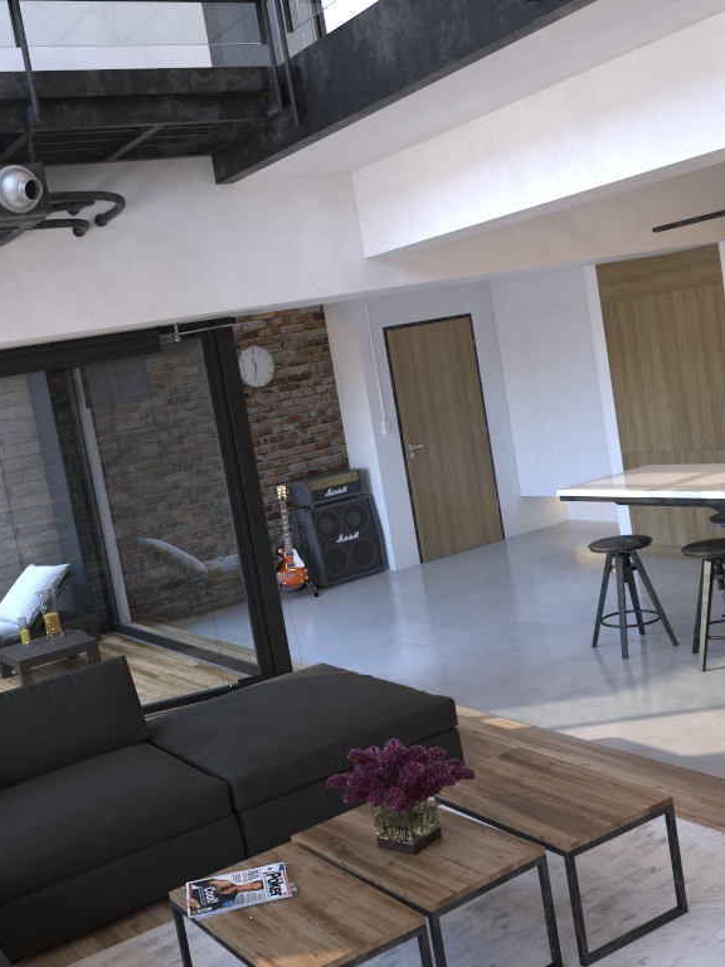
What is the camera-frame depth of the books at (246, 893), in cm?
303.1
